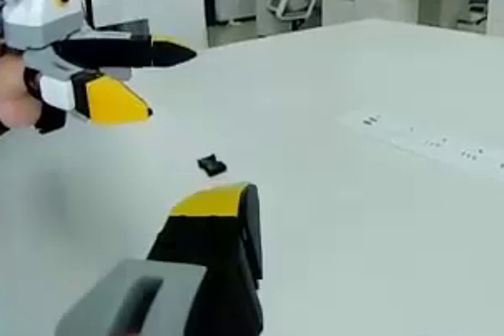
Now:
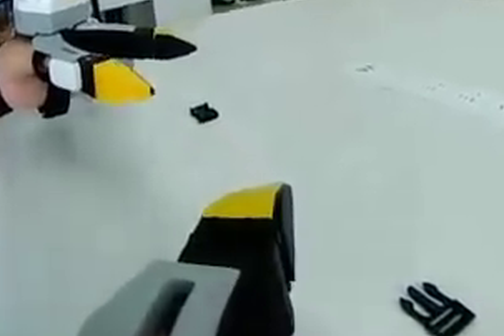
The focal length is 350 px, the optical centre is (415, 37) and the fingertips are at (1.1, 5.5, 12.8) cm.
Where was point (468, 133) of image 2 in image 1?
[472, 193]
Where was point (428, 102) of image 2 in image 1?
[431, 159]
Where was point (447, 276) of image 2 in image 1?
[458, 334]
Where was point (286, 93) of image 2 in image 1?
[290, 146]
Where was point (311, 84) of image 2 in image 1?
[314, 136]
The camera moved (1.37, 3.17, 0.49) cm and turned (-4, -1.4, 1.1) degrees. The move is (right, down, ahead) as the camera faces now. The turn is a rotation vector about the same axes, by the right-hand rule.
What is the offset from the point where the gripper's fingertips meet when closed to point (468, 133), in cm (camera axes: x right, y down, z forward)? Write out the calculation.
Match in image 1: (472, 193)
Lens distortion: too large to triangulate
Estimated depth ~ 26.9 cm
Right of the camera ~ 4.2 cm
Down from the camera ~ 7.7 cm
From the fingertips = (right, down, depth) - fingertips = (4.2, 7.7, 26.9) - (1.1, 5.5, 12.8) = (3.1, 2.2, 14.1) cm
Between the fingers? no
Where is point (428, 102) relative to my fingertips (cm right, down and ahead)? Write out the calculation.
Match in image 1: (431, 159)
Lens distortion: too large to triangulate
Estimated depth ~ 32.2 cm
Right of the camera = (x - centre x) * depth / focal length = (428 - 415) * 32.2 / 350 = 1.2 cm
Down from the camera = (y - centre y) * depth / focal length = (102 - 37) * 32.2 / 350 = 6.0 cm
From the fingertips = (right, down, depth) - fingertips = (1.2, 6.0, 32.2) - (1.1, 5.5, 12.8) = (0.1, 0.5, 19.4) cm
Between the fingers? no
